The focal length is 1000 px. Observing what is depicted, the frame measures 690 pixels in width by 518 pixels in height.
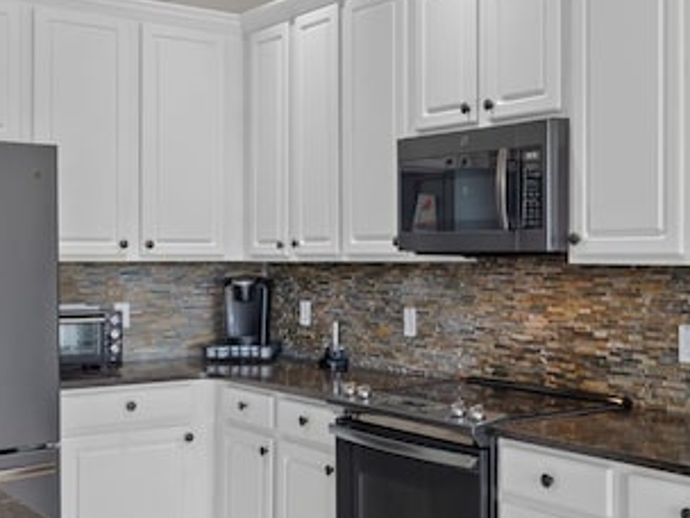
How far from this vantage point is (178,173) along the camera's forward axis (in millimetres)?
4536

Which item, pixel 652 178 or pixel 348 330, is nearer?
pixel 652 178

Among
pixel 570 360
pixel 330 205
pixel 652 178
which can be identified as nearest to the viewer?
pixel 652 178

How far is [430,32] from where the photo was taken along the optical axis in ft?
11.4

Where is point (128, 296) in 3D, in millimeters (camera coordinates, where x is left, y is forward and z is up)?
(1005, 4740, -174)

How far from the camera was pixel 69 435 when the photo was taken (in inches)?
156

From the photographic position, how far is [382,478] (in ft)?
10.3

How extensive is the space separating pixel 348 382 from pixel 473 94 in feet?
3.90

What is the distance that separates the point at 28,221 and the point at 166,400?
954 millimetres

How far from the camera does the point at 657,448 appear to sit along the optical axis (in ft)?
8.00

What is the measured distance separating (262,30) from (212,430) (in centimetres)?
177

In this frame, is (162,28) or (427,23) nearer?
(427,23)

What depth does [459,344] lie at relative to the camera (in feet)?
12.6

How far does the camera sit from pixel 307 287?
4704 mm

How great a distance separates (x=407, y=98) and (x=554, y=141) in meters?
0.80

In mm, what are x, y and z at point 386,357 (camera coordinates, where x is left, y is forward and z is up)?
(-178, 4203, -414)

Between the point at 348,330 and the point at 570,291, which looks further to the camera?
the point at 348,330

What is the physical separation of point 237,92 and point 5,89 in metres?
1.03

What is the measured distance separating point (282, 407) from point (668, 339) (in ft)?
4.83

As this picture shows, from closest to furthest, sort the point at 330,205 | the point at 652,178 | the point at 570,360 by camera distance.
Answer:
the point at 652,178, the point at 570,360, the point at 330,205

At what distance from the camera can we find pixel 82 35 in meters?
4.30

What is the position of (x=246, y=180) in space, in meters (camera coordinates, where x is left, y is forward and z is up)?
(0.45, 4.65, 0.36)

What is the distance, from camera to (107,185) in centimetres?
436
